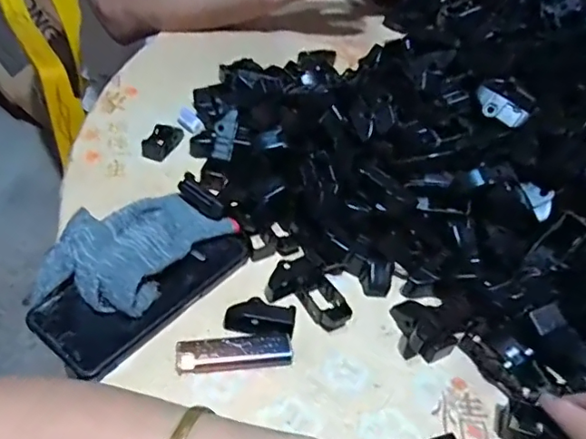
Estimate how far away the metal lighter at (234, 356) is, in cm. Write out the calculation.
Edge pixels: (175, 358), (291, 347)
Real size ≈ 8.1 cm
Size in the image = √((291 - 175)² + (358 - 347)²) = 117 px
Focal length ≈ 520 px
Distance from the camera = focal length × real size / size in the image = 520 × 8.1 / 117 = 36.0 cm
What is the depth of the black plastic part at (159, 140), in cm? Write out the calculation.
Edge pixels: (174, 126), (146, 158)
Real size ≈ 4.1 cm
Size in the image = √((174 - 146)² + (158 - 126)²) = 43 px
Distance from the camera = focal length × real size / size in the image = 520 × 4.1 / 43 = 49.6 cm
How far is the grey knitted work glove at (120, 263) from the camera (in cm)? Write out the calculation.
Edge pixels: (30, 303), (235, 225)
Real size ≈ 16.4 cm
Size in the image = √((235 - 30)² + (303 - 225)²) = 219 px
Distance from the camera = focal length × real size / size in the image = 520 × 16.4 / 219 = 38.9 cm
